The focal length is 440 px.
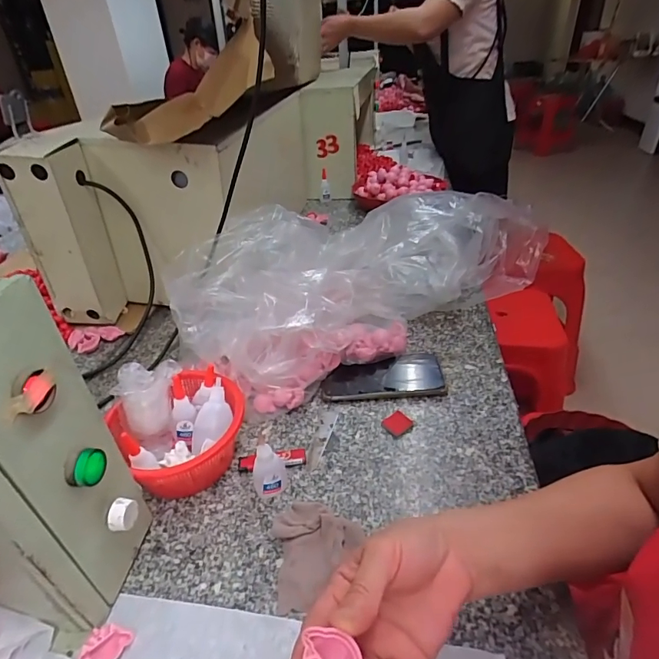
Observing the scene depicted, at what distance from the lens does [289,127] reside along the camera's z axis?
3.515 ft

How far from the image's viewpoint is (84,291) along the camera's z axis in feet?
2.284

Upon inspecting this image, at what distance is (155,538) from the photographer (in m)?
0.433

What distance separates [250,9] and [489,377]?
54.2cm

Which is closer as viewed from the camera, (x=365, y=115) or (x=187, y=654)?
(x=187, y=654)

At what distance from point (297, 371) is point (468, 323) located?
30.7 centimetres

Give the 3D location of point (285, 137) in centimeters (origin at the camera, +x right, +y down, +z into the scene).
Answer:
(-10.9, -47.3, 107.4)

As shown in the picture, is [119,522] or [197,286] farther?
[197,286]

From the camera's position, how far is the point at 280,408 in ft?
1.826

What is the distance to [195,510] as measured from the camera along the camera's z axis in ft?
1.493

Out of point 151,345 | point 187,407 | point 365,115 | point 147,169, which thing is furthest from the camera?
point 365,115

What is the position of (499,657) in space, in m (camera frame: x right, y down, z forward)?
(0.130, 0.250, 0.334)

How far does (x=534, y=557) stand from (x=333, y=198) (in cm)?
106.8

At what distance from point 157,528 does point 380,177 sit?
3.110ft

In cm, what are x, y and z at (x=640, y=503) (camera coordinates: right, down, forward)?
(23.8, 13.3, 33.5)

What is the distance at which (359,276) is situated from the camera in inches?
25.85

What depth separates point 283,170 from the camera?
44.31 inches

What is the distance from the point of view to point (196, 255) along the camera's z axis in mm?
552

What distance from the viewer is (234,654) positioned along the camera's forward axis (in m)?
0.347

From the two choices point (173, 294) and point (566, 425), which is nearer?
point (173, 294)

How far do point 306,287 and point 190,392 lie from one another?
196mm

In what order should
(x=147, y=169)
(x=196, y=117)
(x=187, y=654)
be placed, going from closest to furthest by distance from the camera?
(x=187, y=654) → (x=196, y=117) → (x=147, y=169)

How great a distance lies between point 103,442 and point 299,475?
0.681 ft
